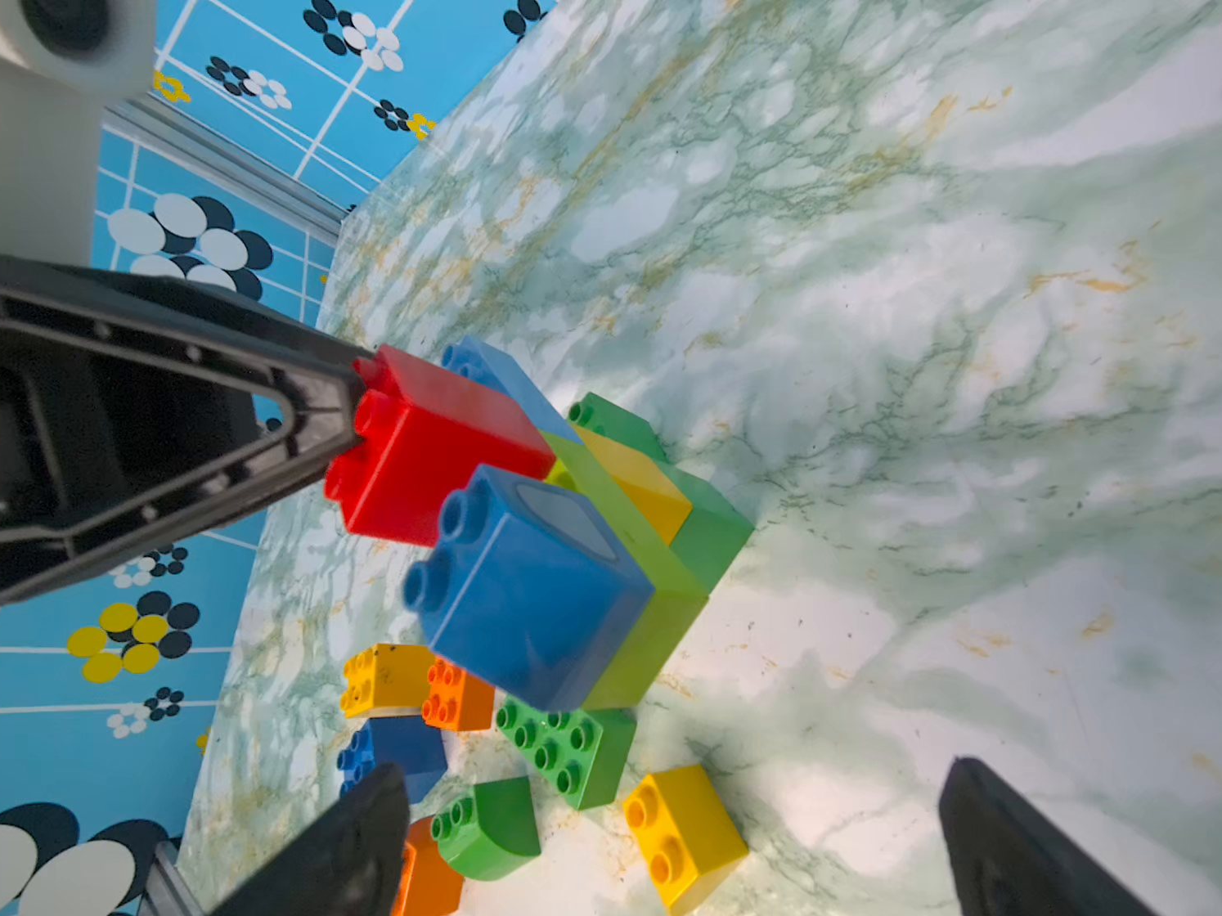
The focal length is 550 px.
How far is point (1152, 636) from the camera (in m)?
0.133
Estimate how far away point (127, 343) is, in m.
0.110
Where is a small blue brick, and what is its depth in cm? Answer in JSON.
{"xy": [528, 594], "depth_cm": 10.2}
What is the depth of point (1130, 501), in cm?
14.1
